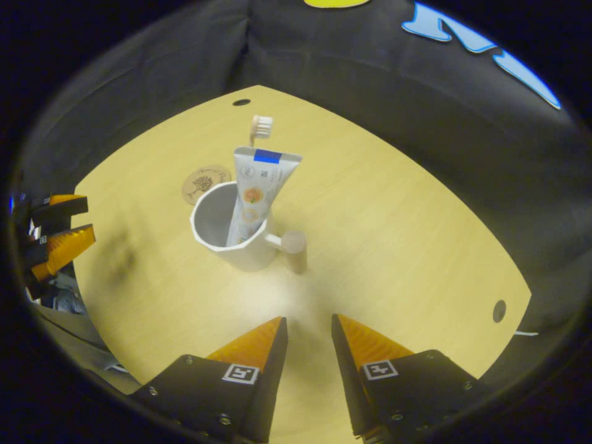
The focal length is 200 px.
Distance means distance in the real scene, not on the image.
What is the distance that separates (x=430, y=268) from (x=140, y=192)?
0.538m

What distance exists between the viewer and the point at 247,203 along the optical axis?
0.146m

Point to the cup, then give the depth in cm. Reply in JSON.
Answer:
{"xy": [251, 258], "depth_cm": 18.8}

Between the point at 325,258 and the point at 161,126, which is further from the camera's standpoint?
the point at 161,126

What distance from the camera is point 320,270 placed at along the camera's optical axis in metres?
0.243

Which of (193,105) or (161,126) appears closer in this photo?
(161,126)

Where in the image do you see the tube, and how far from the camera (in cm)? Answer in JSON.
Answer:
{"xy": [254, 188], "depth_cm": 13.6}

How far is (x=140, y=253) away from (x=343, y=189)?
1.160 feet

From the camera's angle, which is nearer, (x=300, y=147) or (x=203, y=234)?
(x=203, y=234)

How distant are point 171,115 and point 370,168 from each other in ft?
3.600

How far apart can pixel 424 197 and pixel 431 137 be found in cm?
16.3

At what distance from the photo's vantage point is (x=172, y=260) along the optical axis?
24.4 cm

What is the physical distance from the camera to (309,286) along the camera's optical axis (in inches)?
9.19

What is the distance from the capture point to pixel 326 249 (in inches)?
10.11

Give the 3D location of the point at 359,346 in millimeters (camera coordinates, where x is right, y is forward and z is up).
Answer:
(35, 88, -80)

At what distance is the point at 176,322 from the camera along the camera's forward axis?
0.670ft

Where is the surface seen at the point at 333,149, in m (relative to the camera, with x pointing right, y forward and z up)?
(0.072, 0.355, 0.159)

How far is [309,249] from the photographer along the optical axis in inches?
10.13

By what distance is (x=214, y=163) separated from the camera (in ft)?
1.107
